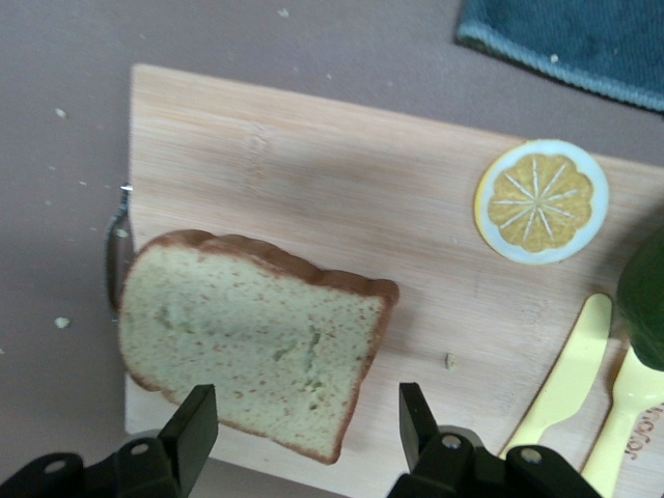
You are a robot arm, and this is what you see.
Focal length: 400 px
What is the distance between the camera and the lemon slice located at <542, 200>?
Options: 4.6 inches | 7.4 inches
7.4 inches
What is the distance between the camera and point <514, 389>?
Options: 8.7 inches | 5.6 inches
8.7 inches
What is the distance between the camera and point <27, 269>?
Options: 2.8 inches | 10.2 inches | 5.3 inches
10.2 inches
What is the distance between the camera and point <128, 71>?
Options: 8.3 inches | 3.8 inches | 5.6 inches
8.3 inches
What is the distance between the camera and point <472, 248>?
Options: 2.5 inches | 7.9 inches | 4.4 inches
7.9 inches
